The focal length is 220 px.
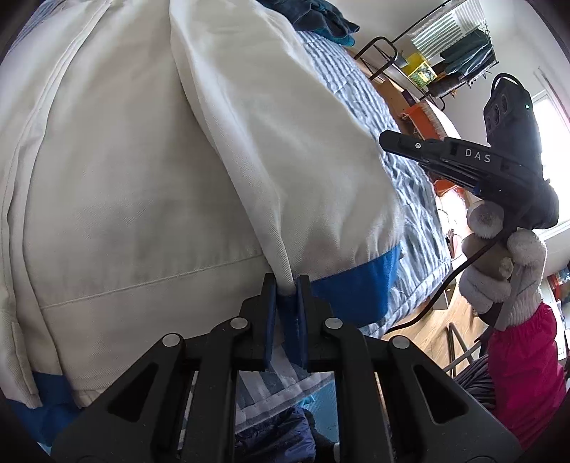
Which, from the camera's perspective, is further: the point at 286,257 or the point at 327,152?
the point at 327,152

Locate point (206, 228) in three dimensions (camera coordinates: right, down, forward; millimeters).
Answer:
(-48, 1, 129)

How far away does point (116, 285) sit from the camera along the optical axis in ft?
0.301

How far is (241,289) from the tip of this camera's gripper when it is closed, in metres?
0.027

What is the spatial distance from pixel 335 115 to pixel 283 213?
12.1 cm

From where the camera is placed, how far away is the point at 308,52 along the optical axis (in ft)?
1.028

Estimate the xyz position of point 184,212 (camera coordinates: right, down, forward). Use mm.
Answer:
(-61, -8, 124)

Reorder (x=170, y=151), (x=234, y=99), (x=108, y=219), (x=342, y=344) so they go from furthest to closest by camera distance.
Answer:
(x=234, y=99) → (x=170, y=151) → (x=108, y=219) → (x=342, y=344)

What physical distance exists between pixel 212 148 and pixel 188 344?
0.420 ft

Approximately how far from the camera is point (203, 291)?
0.388 feet

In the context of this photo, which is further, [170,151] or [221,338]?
[170,151]

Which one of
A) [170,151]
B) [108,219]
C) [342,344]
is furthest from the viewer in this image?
[170,151]

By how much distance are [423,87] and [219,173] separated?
2901 mm

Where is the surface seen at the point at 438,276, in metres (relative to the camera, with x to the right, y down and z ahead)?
(0.271, 0.089, 0.319)

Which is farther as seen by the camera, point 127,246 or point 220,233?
point 220,233

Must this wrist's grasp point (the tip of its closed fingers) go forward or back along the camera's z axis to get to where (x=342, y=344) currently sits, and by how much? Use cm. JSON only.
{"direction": "back", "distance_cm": 6.4}

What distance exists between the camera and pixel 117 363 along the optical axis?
0.257ft

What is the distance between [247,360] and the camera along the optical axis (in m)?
0.065

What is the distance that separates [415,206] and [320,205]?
0.872 feet

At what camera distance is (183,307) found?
0.110 metres

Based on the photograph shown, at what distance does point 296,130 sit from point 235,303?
0.465ft

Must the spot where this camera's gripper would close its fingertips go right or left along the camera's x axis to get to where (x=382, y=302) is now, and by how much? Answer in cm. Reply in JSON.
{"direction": "right", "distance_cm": 7.1}

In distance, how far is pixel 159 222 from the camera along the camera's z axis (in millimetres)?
114

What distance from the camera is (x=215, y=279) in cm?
12.4

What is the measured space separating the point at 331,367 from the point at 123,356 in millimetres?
108

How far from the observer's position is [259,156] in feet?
0.501

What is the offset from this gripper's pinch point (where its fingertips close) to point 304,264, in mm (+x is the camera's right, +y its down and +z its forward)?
(12, -11, 9)
